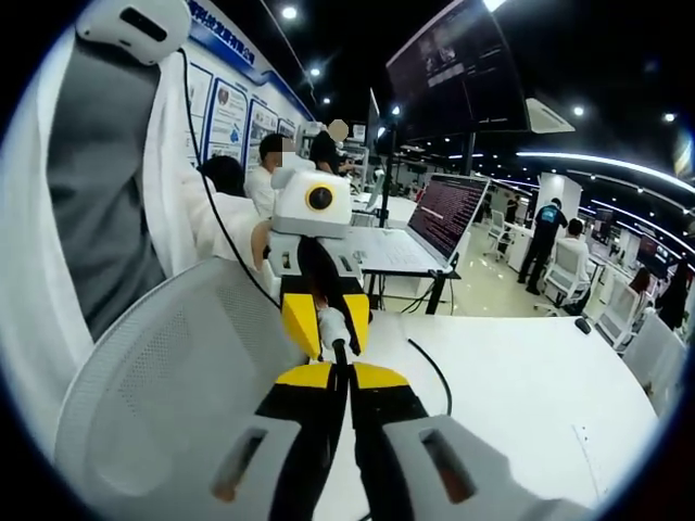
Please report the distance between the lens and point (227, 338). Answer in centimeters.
25.2 centimeters
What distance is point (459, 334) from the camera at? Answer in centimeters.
52.0 centimeters
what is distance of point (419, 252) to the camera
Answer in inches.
24.5 inches
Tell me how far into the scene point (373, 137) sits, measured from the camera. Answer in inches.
49.1 inches
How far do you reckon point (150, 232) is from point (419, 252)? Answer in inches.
24.1 inches
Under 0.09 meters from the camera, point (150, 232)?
no
